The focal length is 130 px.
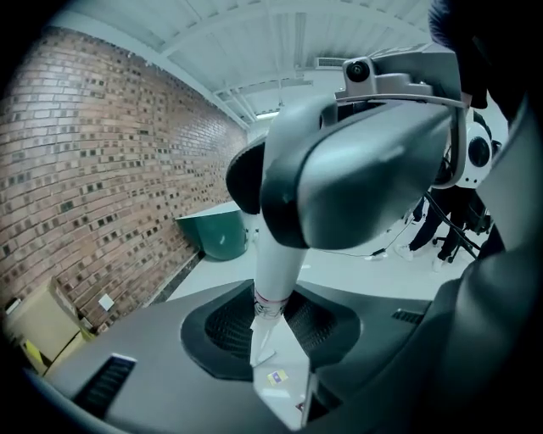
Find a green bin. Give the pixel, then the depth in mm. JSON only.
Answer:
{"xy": [215, 234], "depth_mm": 1142}

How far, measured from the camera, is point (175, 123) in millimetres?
1126

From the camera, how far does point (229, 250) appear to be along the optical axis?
1.315 m

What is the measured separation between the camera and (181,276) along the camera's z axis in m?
1.103

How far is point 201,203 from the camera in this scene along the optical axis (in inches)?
64.83

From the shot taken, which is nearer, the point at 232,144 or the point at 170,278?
the point at 170,278

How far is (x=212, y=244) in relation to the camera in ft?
3.912

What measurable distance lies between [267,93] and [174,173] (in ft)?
9.473

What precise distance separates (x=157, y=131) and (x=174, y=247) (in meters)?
1.185

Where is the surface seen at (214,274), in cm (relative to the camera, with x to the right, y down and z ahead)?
(-54.3, 65.7, 120.1)

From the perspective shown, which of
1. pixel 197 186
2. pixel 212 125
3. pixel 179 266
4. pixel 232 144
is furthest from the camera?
pixel 232 144

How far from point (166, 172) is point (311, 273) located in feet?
5.595

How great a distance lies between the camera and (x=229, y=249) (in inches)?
51.51

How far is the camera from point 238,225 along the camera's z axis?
129.5cm

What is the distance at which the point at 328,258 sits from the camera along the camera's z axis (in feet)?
3.806

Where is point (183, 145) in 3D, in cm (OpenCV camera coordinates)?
(-101.2, -81.0, 130.6)

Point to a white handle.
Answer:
[276, 279]

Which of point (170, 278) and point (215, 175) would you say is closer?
point (170, 278)

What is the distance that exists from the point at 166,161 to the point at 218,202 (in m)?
1.097
